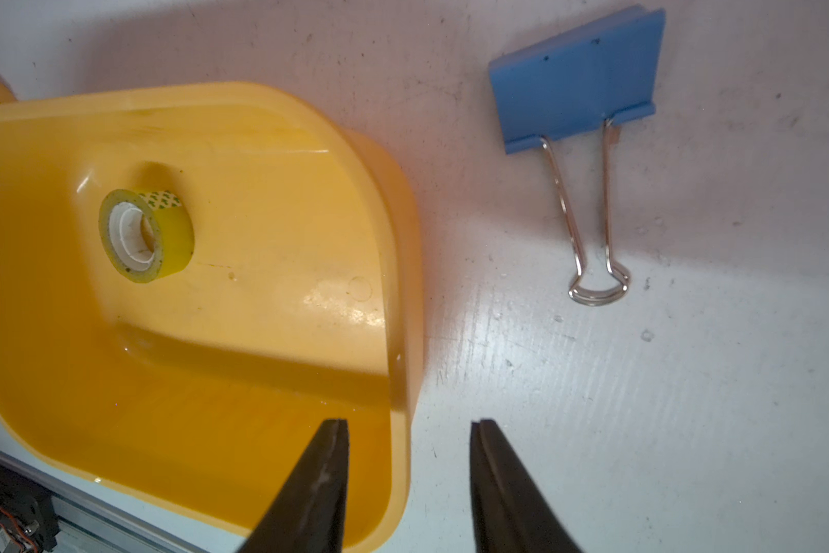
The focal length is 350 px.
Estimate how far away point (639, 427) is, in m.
0.154
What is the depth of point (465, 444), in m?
0.182
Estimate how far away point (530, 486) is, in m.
0.067
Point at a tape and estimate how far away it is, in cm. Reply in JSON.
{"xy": [131, 215], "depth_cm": 19.5}
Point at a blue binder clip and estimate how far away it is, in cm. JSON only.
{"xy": [577, 84], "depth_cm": 11.5}
